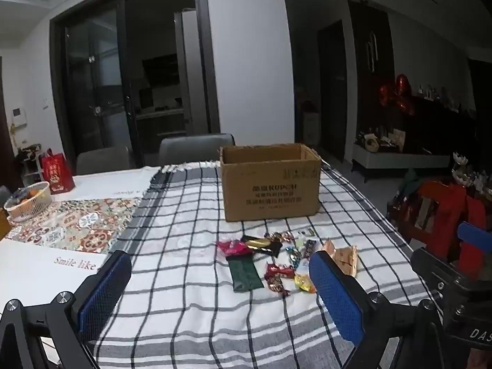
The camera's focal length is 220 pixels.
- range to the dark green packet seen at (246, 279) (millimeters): 354
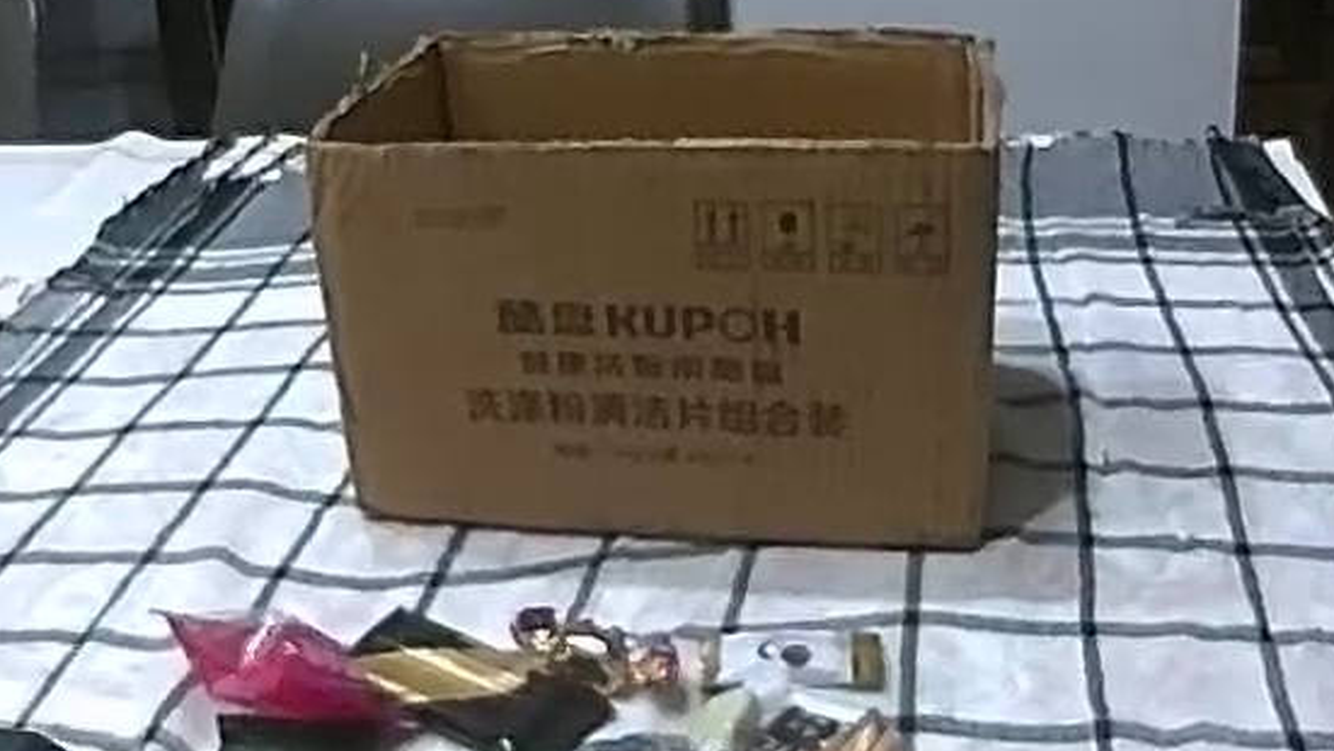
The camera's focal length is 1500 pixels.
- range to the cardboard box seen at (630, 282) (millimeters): 489
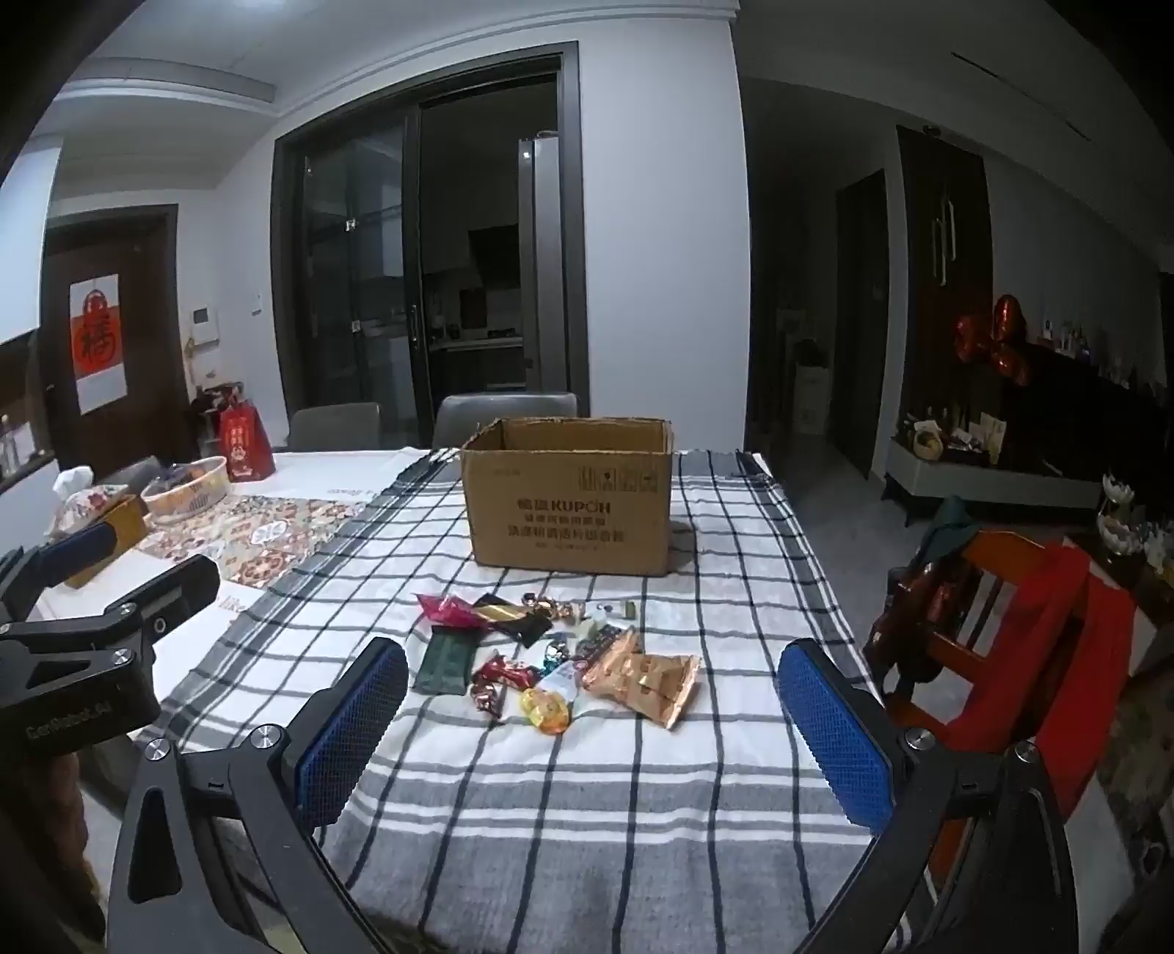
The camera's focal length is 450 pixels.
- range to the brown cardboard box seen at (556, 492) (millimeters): 483
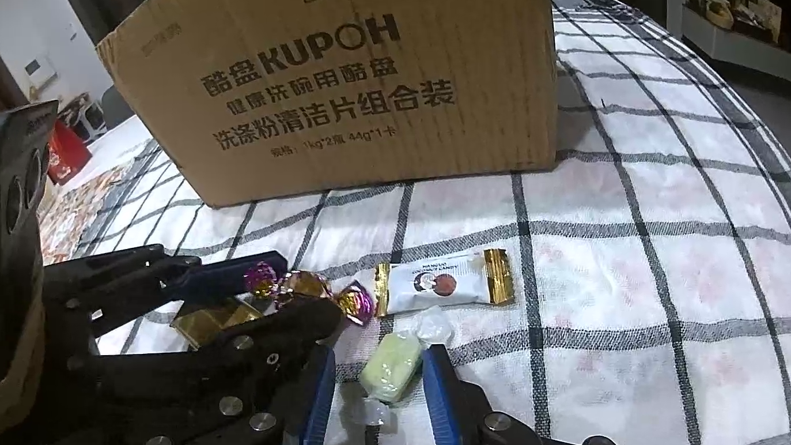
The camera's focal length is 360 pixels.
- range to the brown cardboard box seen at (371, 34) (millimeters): 123
